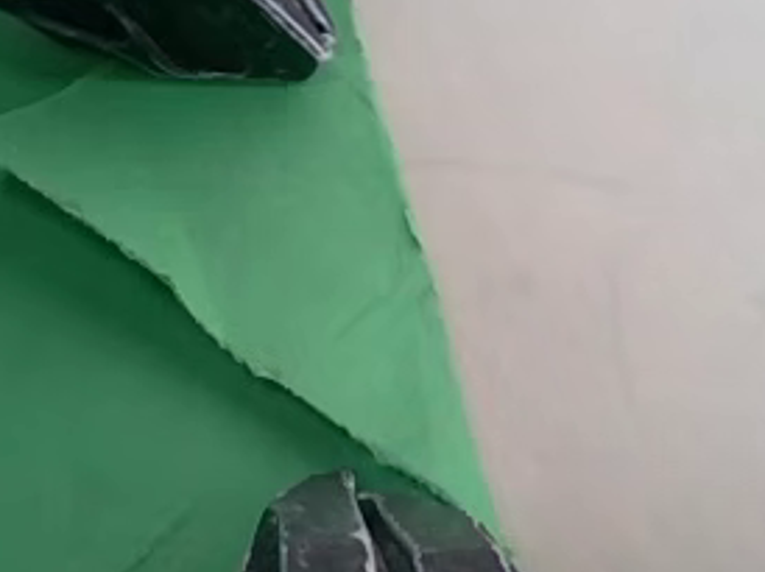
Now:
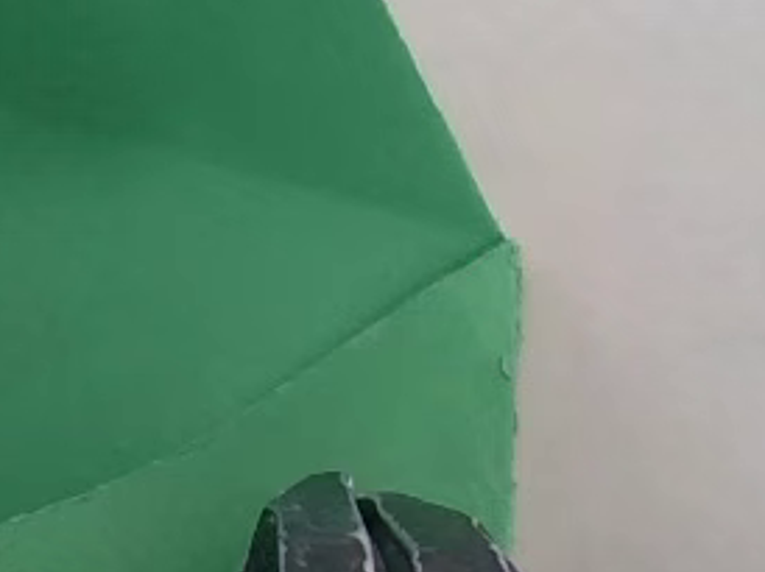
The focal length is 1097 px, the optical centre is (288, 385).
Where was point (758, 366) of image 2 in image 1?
[581, 39]
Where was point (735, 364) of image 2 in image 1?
[562, 37]
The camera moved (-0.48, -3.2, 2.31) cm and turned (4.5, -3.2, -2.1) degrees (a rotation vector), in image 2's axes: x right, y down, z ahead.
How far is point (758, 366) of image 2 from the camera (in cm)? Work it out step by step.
In image 1: (581, 39)
Lens distortion: small
With the camera's turn undone = (581, 39) rotated by (-4.5, 3.2, 2.1) degrees = (652, 139)
Parallax in y = 139 − 366 = -227 px
Pixels from centre = 139 − 385 = -246 px
Depth = (focal length × move down − pixels from centre × move ahead) / parallax = (1097 × (-3.2) − (-246) × 2.31) / (-227) = (-3510.4 − (-568.26)) / (-227) = -2942.14 / (-227) = 13.0 cm
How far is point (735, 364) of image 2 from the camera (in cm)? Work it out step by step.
In image 1: (562, 37)
Lens distortion: small
With the camera's turn undone = (562, 37) rotated by (-4.5, 3.2, 2.1) degrees = (633, 136)
Parallax in y = 136 − 364 = -228 px
Pixels from centre = 136 − 385 = -249 px
Depth = (focal length × move down − pixels from centre × move ahead) / parallax = (1097 × (-3.2) − (-249) × 2.31) / (-228) = (-3510.4 − (-575.19)) / (-228) = -2935.21 / (-228) = 12.9 cm
